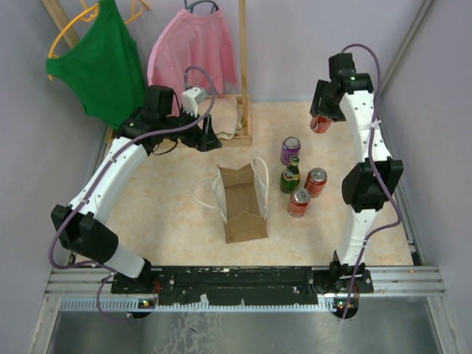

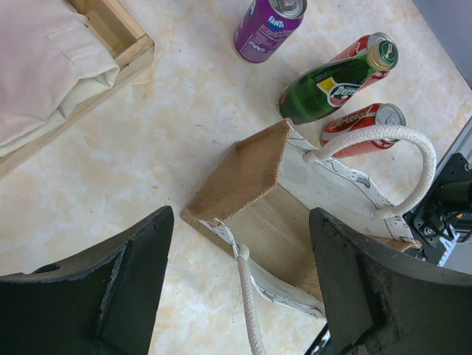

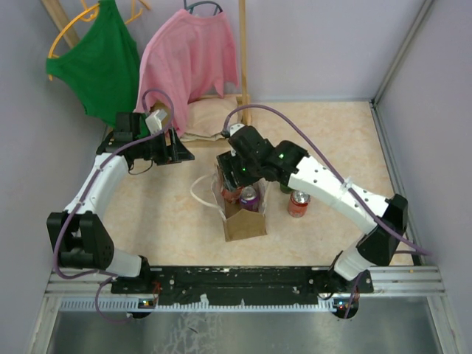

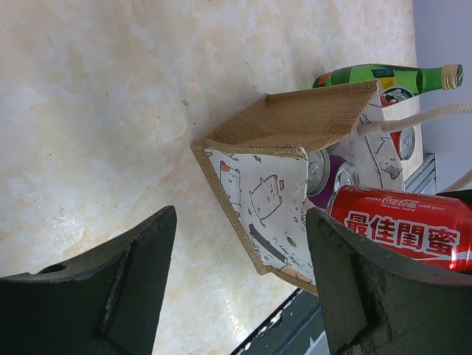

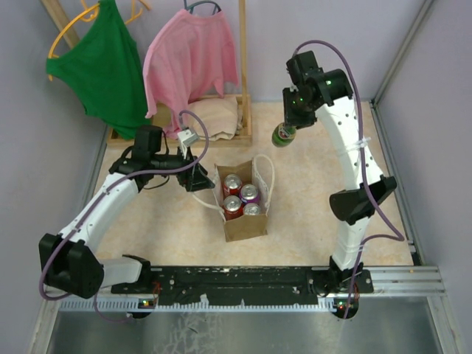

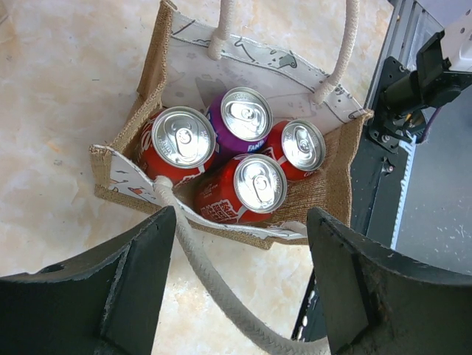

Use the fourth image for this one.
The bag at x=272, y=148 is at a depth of 24.0 centimeters.
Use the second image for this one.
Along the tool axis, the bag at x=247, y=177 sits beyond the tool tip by 12.3 centimeters.
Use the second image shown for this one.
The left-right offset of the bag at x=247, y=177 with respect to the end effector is 0.6 centimeters right.
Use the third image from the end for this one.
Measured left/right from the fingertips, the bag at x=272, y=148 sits 2.5 centimeters right.
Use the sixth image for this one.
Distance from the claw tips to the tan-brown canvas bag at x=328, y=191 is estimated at 14.5 centimeters.
